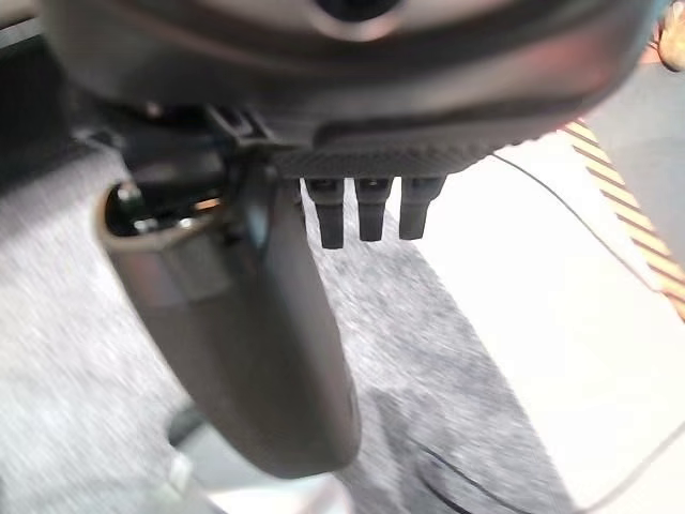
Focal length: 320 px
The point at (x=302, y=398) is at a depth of 80 mm.
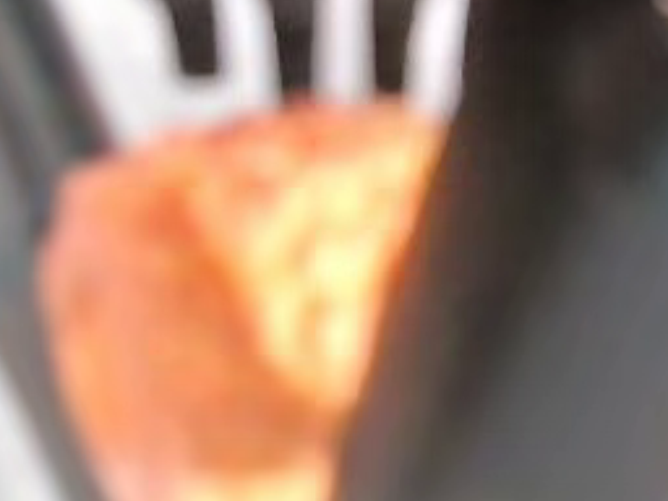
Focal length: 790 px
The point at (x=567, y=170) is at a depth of 51 mm.
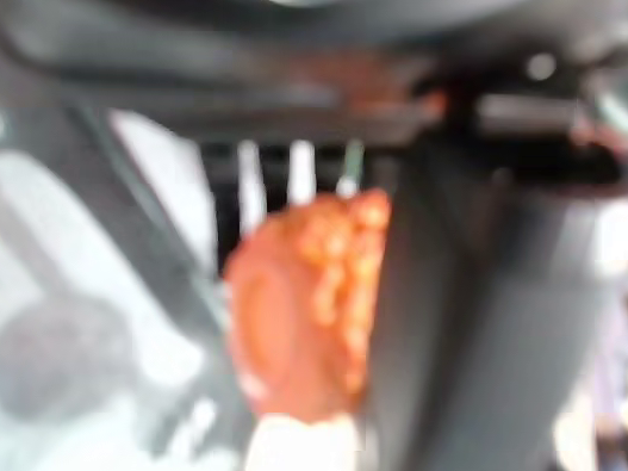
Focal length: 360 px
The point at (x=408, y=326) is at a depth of 64 mm.
